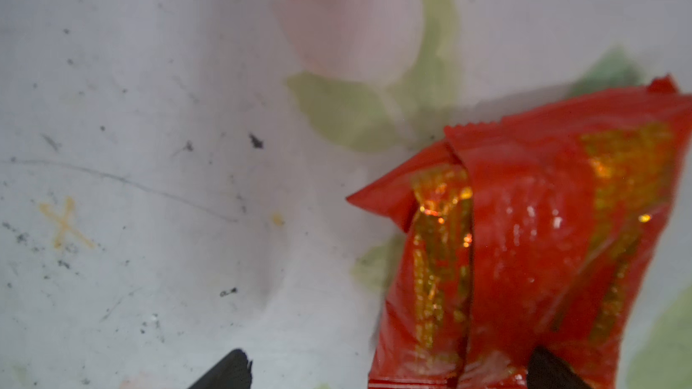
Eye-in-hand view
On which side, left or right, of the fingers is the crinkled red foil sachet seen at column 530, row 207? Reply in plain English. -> With the gripper as reference, the crinkled red foil sachet seen at column 530, row 207 sits to the right.
